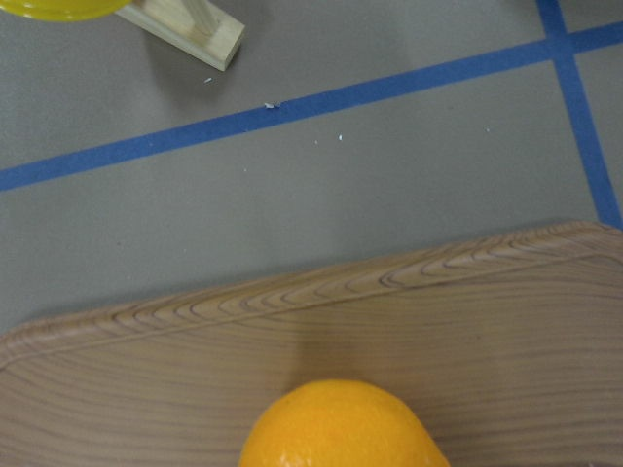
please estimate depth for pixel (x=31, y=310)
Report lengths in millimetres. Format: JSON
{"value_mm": 208}
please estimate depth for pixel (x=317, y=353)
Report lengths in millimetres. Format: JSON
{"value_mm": 188}
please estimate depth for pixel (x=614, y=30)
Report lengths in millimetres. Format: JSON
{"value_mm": 206}
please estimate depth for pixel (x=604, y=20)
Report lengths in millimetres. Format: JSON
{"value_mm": 207}
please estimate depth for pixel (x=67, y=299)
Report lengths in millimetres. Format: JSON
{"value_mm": 208}
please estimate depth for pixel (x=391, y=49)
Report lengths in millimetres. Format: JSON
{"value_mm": 209}
